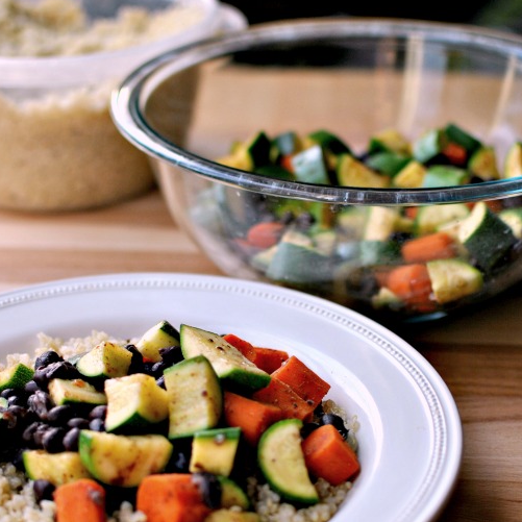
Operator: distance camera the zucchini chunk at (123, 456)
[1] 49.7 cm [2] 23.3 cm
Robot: 1
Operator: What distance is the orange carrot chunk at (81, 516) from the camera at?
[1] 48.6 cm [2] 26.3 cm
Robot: 1
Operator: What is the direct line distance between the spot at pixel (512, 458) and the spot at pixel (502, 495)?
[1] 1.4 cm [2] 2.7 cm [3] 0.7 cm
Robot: 2
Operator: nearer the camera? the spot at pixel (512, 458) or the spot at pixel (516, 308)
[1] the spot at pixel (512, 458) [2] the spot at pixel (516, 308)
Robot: 1
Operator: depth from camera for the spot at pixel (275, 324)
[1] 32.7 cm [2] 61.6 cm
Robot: 2
